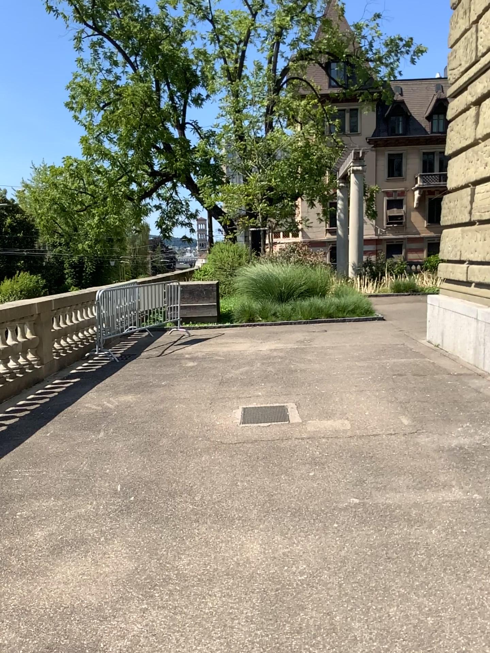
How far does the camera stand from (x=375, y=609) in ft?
7.43

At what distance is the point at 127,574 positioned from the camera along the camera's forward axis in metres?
2.65

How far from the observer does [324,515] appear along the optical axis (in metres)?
3.12

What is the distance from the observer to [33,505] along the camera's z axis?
11.2 feet

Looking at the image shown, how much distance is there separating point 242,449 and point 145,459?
764 mm

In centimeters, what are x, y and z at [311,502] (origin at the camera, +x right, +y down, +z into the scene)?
(41, 111, 328)

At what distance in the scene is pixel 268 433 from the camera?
464 centimetres

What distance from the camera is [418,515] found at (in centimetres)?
304

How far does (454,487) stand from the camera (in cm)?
333

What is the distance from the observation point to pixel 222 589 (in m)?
2.48

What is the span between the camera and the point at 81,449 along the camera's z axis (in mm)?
4473

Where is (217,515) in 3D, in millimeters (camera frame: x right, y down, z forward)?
(-160, 1162, 3207)

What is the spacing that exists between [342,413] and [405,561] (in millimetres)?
2365

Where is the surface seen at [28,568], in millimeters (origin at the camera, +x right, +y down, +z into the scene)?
(-1095, 1266, 2744)

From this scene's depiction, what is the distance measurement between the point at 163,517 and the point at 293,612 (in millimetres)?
1160
